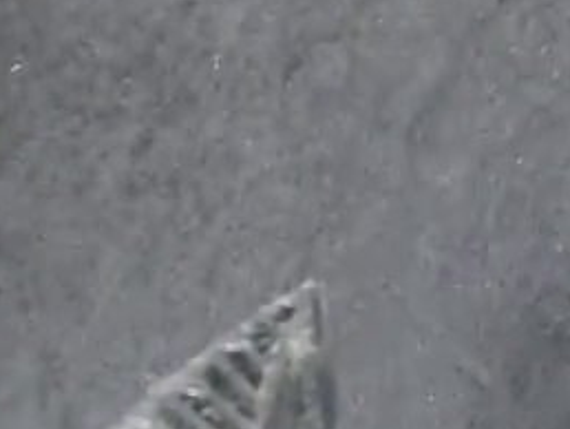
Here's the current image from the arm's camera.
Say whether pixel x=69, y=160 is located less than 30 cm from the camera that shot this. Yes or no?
Yes.

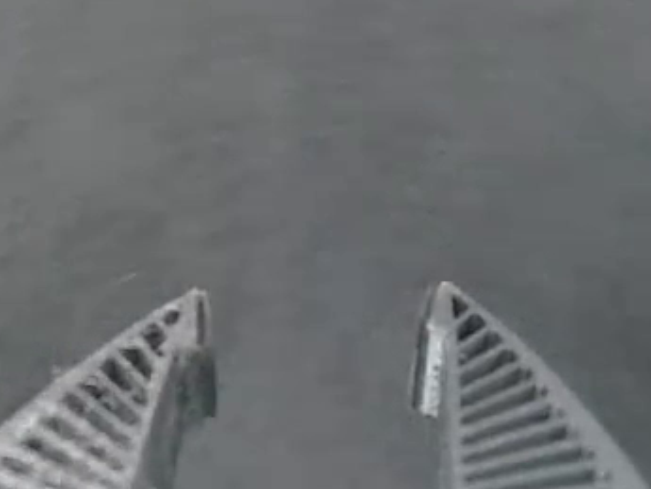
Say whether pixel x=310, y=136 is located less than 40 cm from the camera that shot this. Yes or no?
Yes.

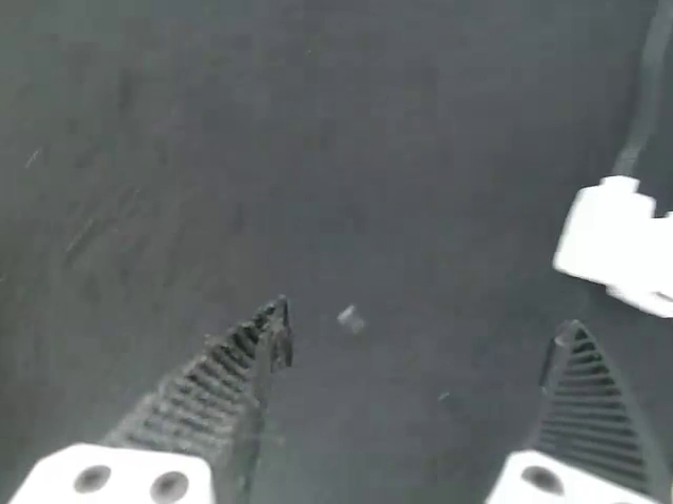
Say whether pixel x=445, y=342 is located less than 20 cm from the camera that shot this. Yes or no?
No.

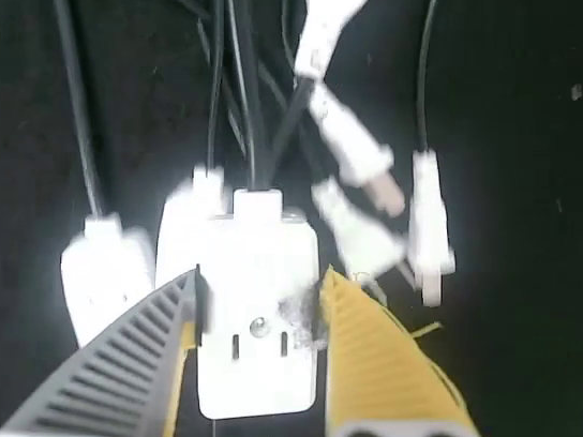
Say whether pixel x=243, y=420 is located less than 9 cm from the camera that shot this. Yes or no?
No.

